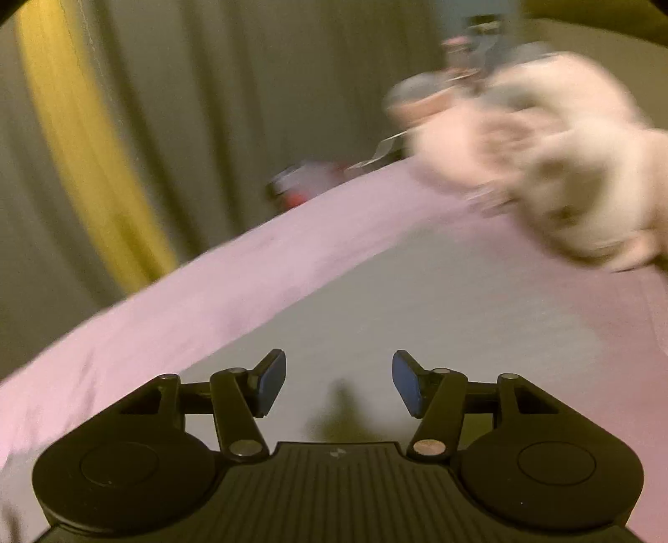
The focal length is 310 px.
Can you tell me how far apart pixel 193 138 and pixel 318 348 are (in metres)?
1.00

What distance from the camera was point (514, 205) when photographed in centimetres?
32.4

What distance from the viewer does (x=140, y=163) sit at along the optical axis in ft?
2.83

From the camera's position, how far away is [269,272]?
0.38 m

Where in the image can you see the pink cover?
(175, 301)

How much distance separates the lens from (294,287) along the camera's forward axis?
13.60 inches

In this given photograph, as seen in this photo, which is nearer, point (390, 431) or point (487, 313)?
point (390, 431)

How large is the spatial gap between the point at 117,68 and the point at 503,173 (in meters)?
1.17

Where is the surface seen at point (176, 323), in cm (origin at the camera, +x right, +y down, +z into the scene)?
(-20.6, 4.7, 35.5)

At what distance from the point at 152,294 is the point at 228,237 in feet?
2.60

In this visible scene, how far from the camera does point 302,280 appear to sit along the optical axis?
353 millimetres

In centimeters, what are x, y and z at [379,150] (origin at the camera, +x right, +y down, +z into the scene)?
(16.9, -56.9, 121.8)

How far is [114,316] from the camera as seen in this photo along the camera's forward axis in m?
0.41

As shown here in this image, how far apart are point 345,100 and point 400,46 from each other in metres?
0.36

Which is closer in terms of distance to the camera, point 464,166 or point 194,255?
point 464,166

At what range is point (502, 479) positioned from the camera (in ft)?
0.14

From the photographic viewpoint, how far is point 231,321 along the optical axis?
33.3 centimetres

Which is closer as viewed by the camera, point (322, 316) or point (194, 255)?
point (322, 316)
